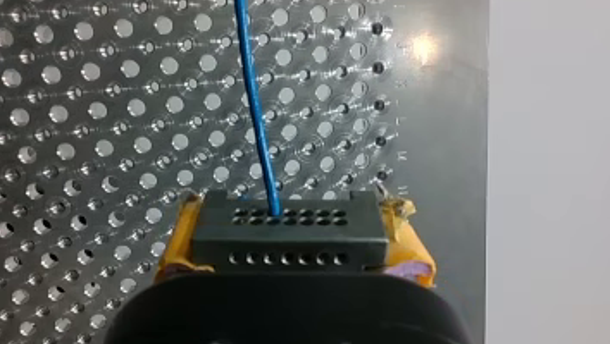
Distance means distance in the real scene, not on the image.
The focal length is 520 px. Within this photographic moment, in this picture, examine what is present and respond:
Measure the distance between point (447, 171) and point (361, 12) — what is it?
0.110 m

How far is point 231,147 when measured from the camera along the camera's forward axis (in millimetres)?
298

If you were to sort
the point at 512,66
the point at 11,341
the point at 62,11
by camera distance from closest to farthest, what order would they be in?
the point at 62,11
the point at 11,341
the point at 512,66

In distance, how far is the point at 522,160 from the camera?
34.7cm

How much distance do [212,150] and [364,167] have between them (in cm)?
9.3

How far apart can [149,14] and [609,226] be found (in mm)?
332

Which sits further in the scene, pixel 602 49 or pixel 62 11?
pixel 602 49

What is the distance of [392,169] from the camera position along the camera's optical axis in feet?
1.060

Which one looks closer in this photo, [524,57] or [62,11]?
[62,11]

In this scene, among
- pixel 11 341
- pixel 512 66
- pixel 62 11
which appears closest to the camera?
pixel 62 11

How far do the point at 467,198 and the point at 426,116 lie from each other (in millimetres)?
61

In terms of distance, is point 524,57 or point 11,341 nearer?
point 11,341

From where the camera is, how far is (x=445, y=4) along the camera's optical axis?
306mm

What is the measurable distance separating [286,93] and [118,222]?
0.123 m

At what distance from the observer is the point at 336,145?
316mm

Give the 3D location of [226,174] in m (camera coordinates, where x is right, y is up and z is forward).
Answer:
(-0.046, -0.002, 0.300)

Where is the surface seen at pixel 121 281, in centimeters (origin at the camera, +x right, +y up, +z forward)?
(-10.9, -6.5, 30.3)

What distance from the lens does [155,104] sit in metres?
0.284

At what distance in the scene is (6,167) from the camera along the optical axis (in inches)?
10.92

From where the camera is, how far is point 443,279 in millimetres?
342

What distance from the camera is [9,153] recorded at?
0.276m

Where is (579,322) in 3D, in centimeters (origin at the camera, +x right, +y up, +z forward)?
(20.2, -11.1, 38.3)

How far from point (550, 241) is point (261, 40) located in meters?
0.241
